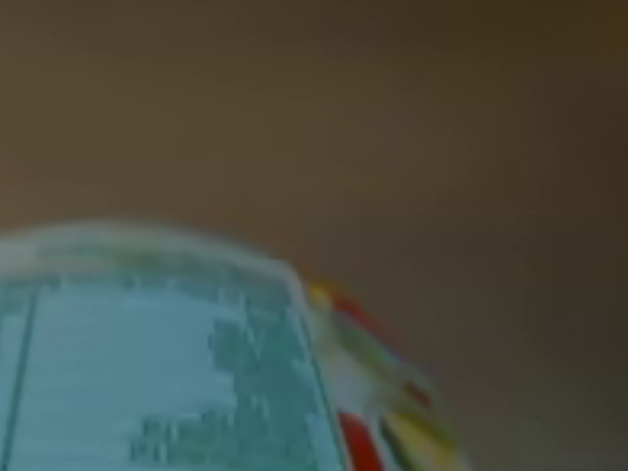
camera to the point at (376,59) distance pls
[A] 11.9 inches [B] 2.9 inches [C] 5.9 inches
[A]
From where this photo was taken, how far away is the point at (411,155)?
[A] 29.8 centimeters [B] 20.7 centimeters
[A]
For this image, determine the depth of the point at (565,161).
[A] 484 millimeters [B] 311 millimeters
[B]
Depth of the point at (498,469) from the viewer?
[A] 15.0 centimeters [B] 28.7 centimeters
[B]
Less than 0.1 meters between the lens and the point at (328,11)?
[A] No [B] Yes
[A]
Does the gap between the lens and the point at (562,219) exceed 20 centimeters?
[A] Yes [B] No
[A]
